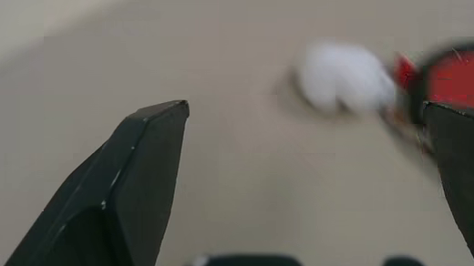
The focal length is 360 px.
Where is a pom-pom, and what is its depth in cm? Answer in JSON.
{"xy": [343, 77], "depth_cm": 29.2}
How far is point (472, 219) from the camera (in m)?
0.079
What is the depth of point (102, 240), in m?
0.061
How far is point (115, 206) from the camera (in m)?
0.060
